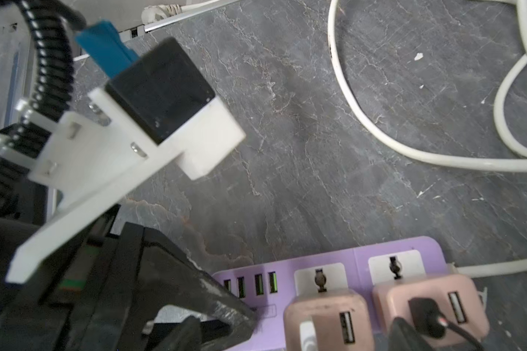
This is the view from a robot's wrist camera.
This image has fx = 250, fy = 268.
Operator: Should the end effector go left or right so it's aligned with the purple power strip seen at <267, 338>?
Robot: left
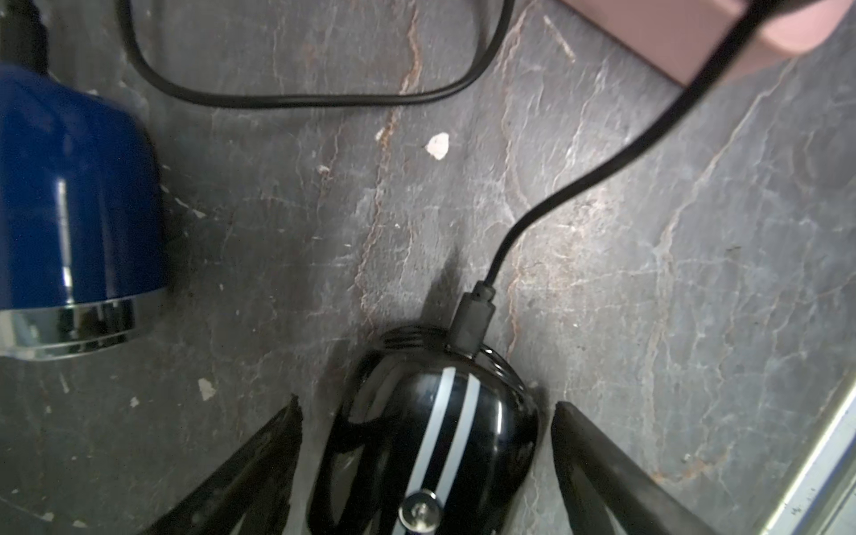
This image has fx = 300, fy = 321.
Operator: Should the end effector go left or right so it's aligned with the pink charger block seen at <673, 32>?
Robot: right
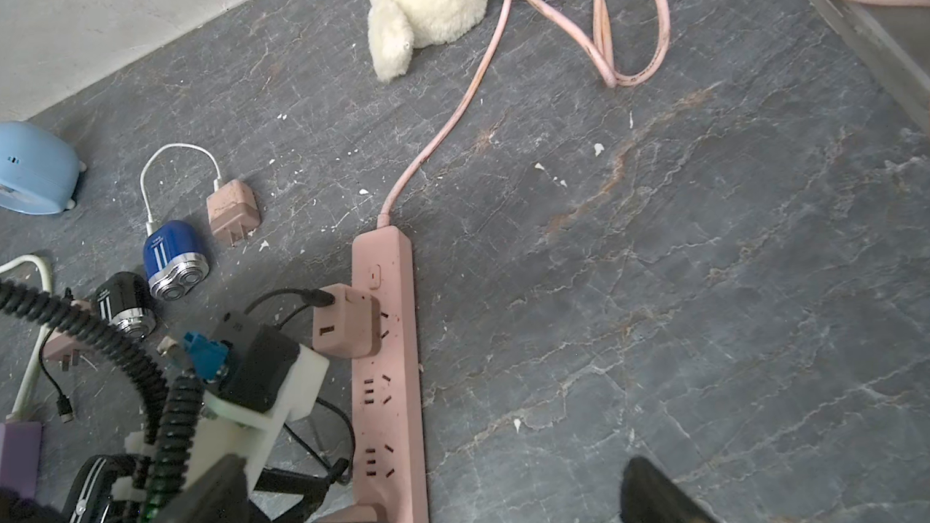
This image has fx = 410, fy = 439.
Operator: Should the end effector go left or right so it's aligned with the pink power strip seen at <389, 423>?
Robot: left
